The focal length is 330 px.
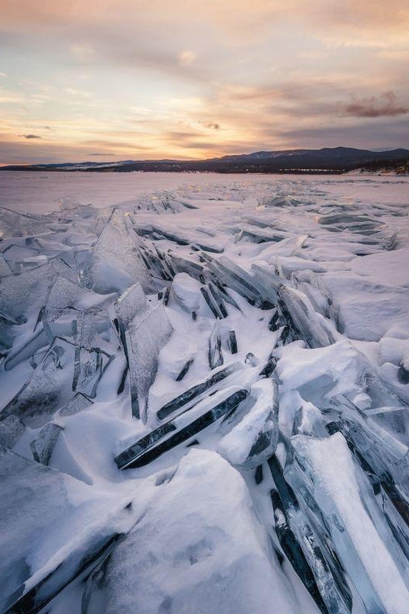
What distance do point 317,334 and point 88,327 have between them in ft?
4.77

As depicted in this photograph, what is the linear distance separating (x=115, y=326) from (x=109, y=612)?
5.12ft

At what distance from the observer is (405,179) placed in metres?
18.5

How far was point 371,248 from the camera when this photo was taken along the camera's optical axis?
13.3ft

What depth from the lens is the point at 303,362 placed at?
5.49 feet

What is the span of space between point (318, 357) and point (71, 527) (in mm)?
1263

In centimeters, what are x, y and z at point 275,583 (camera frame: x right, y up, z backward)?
(20, -74, -83)

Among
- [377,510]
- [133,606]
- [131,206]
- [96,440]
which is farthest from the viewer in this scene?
[131,206]

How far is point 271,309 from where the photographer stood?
2556mm

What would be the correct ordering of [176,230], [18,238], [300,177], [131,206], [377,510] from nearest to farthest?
[377,510] → [18,238] → [176,230] → [131,206] → [300,177]

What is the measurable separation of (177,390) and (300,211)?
658 centimetres

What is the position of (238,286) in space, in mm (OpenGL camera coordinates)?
(327, 177, -2825)

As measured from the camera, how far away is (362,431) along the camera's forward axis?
1.20 meters

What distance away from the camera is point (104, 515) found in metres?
1.04

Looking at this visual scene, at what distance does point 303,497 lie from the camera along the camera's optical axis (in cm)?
107

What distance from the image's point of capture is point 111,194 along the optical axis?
12442 mm

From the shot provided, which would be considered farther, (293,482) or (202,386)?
(202,386)

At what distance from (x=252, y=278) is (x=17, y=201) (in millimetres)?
9408

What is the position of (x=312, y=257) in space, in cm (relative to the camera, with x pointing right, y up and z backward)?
(131, 58, -374)

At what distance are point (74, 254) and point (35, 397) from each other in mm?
2089

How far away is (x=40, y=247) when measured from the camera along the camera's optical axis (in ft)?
12.6

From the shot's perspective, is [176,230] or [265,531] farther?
[176,230]

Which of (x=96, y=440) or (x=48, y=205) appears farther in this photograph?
(x=48, y=205)
